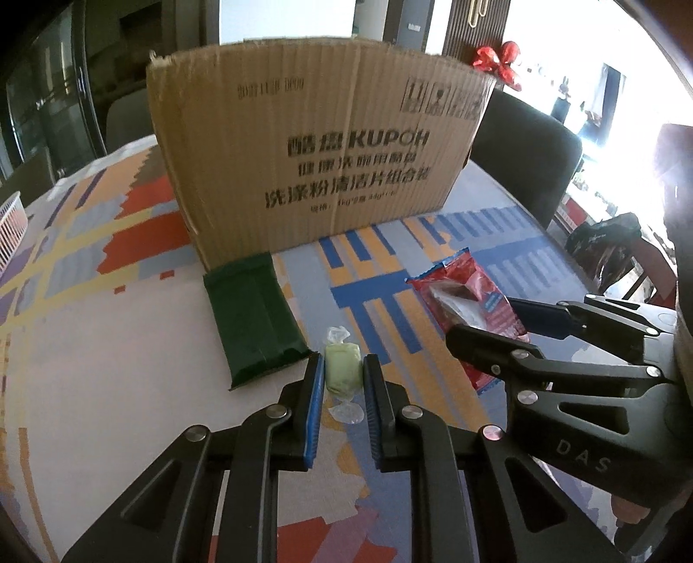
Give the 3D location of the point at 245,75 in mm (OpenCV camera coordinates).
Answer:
(-44, -99, 83)

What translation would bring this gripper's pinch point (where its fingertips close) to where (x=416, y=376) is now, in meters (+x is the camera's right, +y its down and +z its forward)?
(0.045, 0.015, 0.022)

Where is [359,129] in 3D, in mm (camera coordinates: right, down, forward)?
(10, -99, 137)

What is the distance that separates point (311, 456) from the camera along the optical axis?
6.3 centimetres

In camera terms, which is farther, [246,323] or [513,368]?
[246,323]

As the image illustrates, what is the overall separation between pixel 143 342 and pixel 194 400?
6.1cm

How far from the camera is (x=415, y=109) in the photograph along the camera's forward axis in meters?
0.137

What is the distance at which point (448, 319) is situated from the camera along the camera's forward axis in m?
0.133

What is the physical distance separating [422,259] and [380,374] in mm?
136

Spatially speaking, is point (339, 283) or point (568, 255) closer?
point (339, 283)

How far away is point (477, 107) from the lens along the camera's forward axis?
14.8 centimetres

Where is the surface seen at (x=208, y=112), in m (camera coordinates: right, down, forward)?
(-0.062, -0.084, 0.090)

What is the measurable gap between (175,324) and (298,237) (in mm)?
110

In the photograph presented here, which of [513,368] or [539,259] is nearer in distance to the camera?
[513,368]

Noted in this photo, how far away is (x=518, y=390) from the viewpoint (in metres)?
0.074

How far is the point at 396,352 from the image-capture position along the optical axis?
16.1 centimetres

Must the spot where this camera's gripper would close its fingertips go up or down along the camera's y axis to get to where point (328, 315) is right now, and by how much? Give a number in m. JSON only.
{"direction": "up", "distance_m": 0.021}

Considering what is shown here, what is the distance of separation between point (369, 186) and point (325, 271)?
71 millimetres

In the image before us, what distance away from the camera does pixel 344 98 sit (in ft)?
0.378

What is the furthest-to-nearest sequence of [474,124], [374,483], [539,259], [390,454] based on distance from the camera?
[539,259], [474,124], [374,483], [390,454]

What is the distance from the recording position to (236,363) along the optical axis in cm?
13.7

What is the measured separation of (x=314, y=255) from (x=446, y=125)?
14.3cm

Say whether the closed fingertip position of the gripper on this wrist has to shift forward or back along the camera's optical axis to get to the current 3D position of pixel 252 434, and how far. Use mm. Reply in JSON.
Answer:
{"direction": "back", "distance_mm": 67}

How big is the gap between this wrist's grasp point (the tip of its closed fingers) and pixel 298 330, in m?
0.038

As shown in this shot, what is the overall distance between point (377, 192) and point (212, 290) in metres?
0.141

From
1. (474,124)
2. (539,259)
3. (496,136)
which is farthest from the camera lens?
(496,136)

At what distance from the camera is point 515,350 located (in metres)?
0.095
